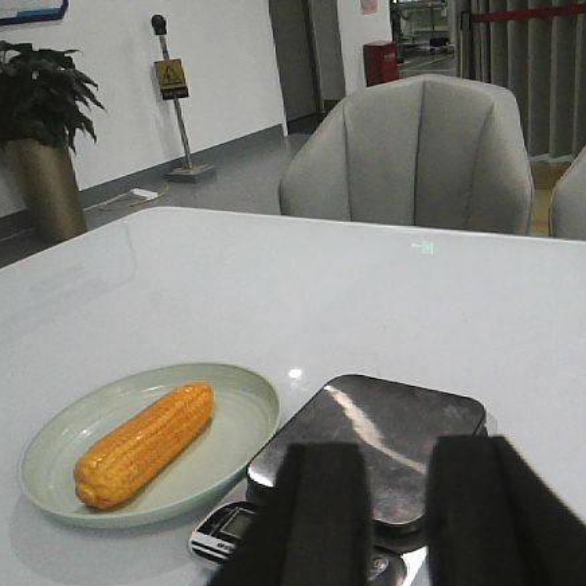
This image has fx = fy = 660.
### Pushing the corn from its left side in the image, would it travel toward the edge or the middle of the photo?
the middle

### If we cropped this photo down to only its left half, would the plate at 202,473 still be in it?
yes

